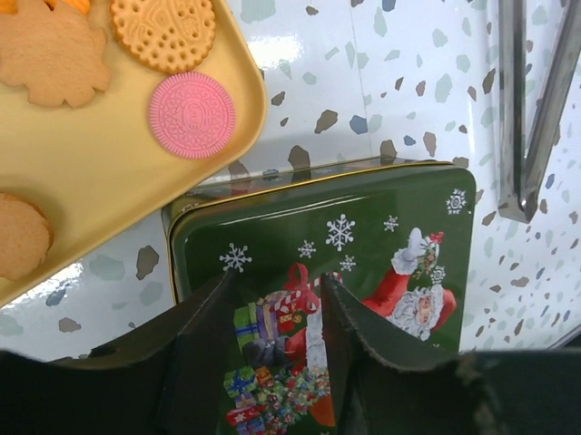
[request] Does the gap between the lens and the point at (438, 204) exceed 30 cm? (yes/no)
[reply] no
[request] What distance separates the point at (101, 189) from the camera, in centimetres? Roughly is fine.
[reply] ~18 cm
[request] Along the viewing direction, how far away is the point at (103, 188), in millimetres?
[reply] ~180 mm
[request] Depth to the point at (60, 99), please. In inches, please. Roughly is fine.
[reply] ~6 in
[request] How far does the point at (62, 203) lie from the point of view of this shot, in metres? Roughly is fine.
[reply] ~0.17 m
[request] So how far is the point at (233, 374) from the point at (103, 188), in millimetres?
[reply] ~113 mm
